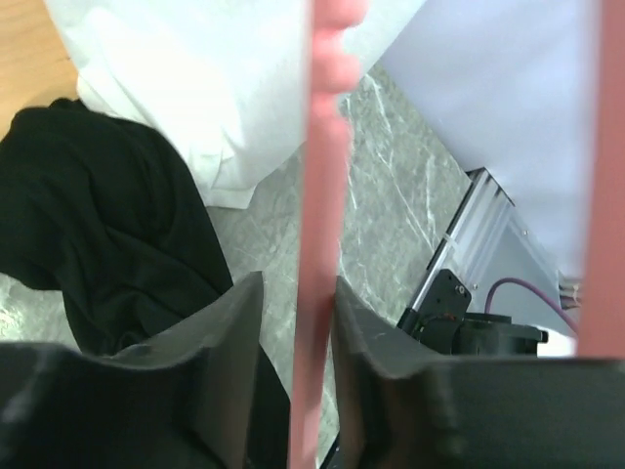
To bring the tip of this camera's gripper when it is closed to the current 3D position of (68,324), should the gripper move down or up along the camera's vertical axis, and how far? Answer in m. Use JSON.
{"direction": "down", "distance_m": 0.056}

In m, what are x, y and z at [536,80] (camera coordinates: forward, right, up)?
(0.466, 0.278, 0.193)

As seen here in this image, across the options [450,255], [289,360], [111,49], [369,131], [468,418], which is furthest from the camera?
[450,255]

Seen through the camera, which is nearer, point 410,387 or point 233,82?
point 410,387

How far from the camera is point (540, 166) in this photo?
1.837 feet

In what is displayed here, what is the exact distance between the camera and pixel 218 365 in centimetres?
8.7

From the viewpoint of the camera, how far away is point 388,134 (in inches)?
20.52

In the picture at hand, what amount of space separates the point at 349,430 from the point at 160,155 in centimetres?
26.6

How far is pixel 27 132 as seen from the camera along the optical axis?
0.257 metres

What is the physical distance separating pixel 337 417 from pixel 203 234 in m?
0.266

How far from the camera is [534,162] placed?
559 millimetres

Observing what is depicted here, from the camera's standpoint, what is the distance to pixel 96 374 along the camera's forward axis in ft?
0.141

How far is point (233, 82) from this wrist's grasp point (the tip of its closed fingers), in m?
0.198

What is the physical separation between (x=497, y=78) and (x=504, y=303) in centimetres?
34.1

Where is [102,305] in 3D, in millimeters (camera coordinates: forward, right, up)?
(305, -168, -55)

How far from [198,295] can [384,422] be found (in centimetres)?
29.8

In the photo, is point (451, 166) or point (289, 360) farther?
point (451, 166)

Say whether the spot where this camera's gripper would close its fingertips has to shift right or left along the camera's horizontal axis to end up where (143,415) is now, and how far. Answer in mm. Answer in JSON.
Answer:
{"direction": "left", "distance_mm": 18}

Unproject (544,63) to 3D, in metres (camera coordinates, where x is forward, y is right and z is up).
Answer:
(0.447, 0.276, 0.205)

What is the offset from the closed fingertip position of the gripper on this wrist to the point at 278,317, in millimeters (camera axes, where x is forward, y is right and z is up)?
(264, -29, -69)

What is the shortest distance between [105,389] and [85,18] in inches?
12.42

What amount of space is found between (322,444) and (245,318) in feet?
1.219

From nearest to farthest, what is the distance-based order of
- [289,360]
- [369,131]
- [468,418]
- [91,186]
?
[468,418]
[91,186]
[289,360]
[369,131]

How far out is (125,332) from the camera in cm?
32.1

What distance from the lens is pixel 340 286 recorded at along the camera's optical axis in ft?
0.422

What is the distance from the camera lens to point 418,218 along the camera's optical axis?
53.3 cm

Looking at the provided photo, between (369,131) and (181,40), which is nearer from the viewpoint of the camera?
(181,40)
